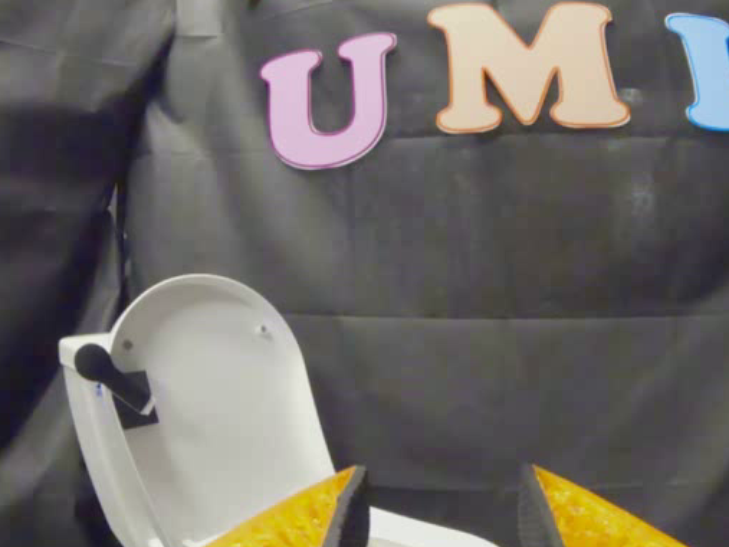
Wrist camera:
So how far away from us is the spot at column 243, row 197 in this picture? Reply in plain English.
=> Somewhere near 94 centimeters.
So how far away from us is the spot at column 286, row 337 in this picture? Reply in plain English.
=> Somewhere near 71 centimeters.
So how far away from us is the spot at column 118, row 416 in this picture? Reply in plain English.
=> Somewhere near 46 centimeters.
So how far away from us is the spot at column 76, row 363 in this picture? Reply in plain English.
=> Somewhere near 41 centimeters.
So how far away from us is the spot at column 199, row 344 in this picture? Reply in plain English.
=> Somewhere near 59 centimeters.
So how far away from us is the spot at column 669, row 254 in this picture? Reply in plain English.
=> Somewhere near 66 centimeters.
